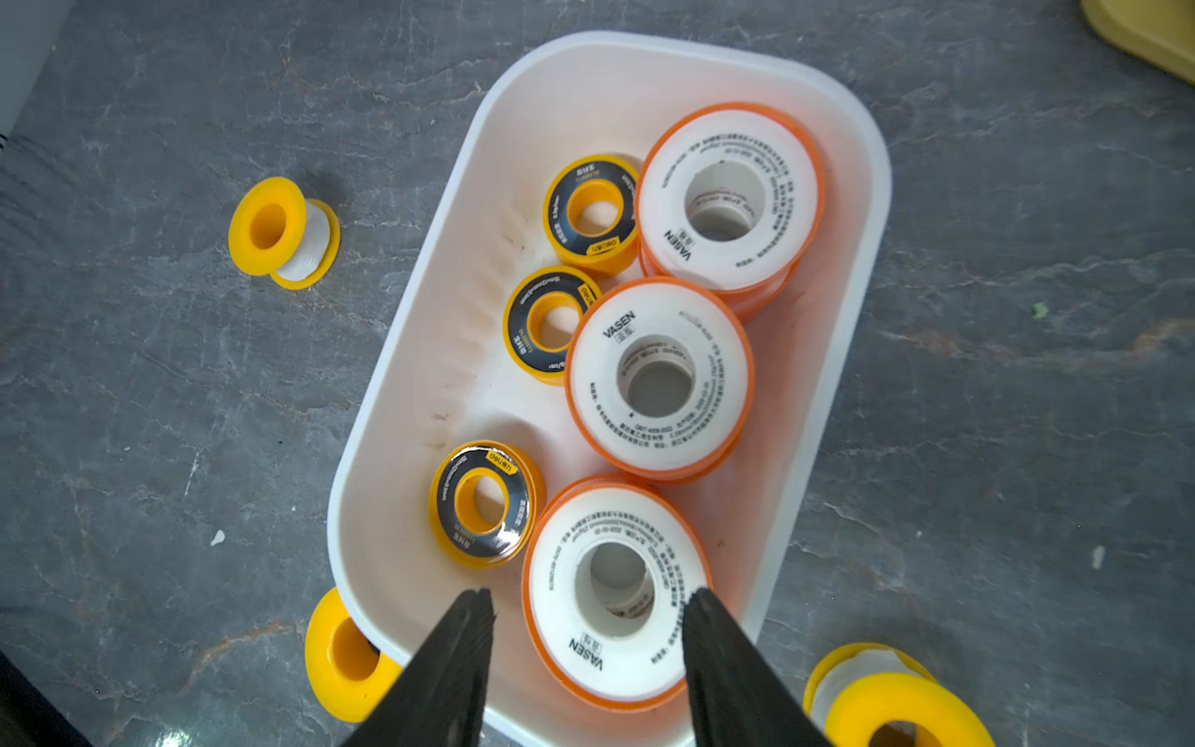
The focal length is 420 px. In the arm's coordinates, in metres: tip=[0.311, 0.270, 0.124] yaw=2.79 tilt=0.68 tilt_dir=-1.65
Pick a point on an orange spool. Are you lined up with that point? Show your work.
Orange spool: pixel (613, 592)
Spot straight below the gripper: (623, 550)
Offset right in the picture ≈ -0.005 m
Offset up in the picture ≈ -0.018 m
Picture right, in the arm's axes = (cos(yaw), sin(yaw)) = (cos(2.79), sin(2.79)) = (-0.939, 0.344)
Picture up, in the arm's axes = (-sin(yaw), cos(yaw)) = (-0.344, -0.939)
Move = offset right × picture right + offset up × picture up = -0.005 × (-0.939, 0.344) + (-0.018) × (-0.344, -0.939) = (0.011, 0.015) m
Target = tip + move = (0.311, 0.270) + (0.011, 0.015) = (0.322, 0.285) m
Distance to move = √(0.011² + 0.015²) = 0.019 m
Lined up (within 0.02 m)? 0.019 < 0.02, so yes
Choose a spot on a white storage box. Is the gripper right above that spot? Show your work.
White storage box: pixel (581, 104)
Spot straight below the gripper: (623, 550)
Offset right in the picture ≈ -0.017 m
Offset up in the picture ≈ 0.181 m
Picture right, in the arm's axes = (cos(yaw), sin(yaw)) = (cos(2.79), sin(2.79)) = (-0.939, 0.344)
Picture up, in the arm's axes = (-sin(yaw), cos(yaw)) = (-0.344, -0.939)
Move = offset right × picture right + offset up × picture up = -0.017 × (-0.939, 0.344) + 0.181 × (-0.344, -0.939) = (-0.046, -0.176) m
Target = tip + move = (0.311, 0.270) + (-0.046, -0.176) = (0.265, 0.094) m
Distance to move = √((-0.046)² + (-0.176)²) = 0.182 m
Lined up (within 0.02 m)? 0.182 ≥ 0.02, so no
